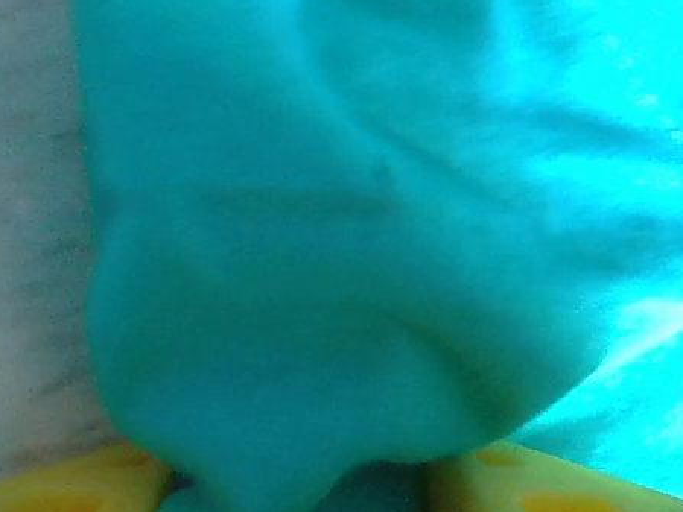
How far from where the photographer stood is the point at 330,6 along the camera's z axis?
0.08 meters

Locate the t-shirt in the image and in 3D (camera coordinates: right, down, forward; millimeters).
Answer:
(350,257), at (1, 0, 74)

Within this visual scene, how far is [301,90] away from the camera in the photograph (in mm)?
73

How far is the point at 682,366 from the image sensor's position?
10.7 cm

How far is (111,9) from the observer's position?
0.215ft

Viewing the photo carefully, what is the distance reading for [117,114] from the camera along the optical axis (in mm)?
68

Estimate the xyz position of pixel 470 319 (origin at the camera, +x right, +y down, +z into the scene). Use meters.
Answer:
(0.017, 0.008, 0.078)

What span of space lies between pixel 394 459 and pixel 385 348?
0.01 meters

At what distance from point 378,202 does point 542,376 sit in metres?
0.03

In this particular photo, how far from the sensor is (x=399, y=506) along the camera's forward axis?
0.08m

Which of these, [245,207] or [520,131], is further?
[520,131]

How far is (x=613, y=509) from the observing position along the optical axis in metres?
0.07

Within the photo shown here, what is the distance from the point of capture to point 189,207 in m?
0.07

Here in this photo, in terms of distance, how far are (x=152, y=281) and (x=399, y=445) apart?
0.118 feet

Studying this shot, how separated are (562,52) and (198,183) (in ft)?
0.21

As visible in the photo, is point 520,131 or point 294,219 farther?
point 520,131

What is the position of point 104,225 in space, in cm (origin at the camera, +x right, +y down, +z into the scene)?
(-2.9, -0.4, 7.0)
